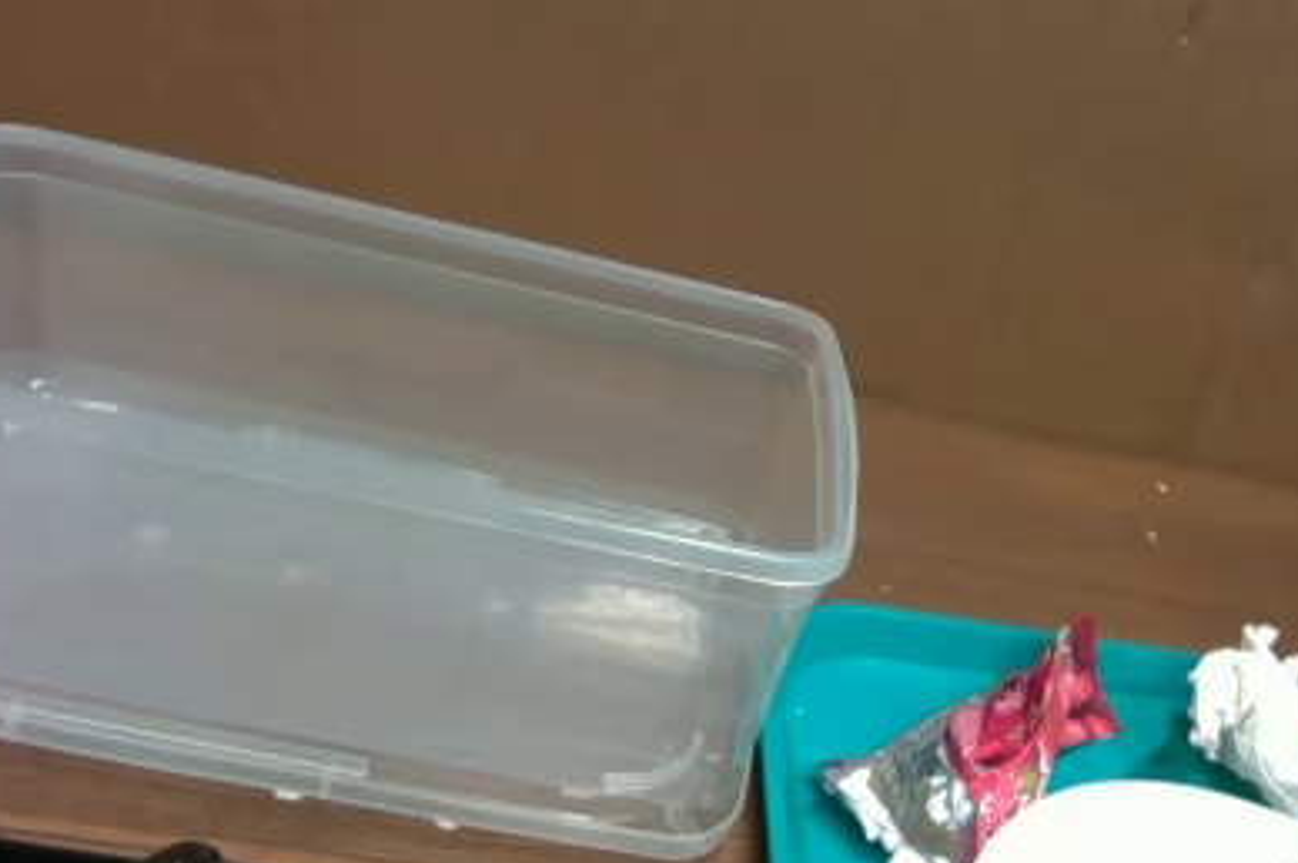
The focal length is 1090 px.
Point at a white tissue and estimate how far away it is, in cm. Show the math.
Pixel: (1269, 734)
Edge pixels: (1292, 657), (1292, 814)
Size in pixels = 814 - 657 = 157 px
Real size ≈ 5.5 cm
Depth = focal length × real size / size in pixels = 1090 × 5.5 / 157 = 38.2 cm
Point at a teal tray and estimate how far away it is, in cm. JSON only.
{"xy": [888, 663], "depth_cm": 40.8}
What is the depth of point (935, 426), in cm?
61.6
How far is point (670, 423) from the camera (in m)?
0.44
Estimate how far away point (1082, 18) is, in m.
0.53
